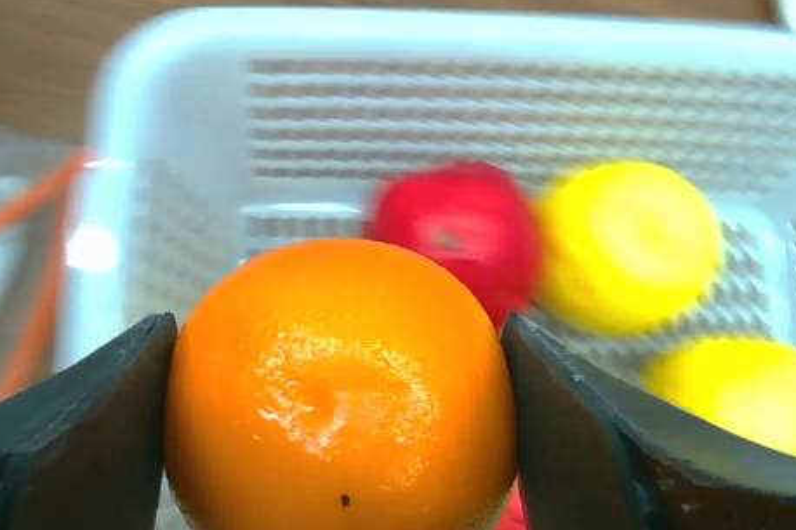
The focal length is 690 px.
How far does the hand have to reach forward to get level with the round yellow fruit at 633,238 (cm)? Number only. 9.3
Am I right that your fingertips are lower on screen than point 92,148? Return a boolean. true
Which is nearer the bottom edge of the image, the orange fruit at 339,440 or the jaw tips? the orange fruit at 339,440
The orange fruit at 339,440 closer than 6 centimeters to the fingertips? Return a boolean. true
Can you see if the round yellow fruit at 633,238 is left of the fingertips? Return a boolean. false
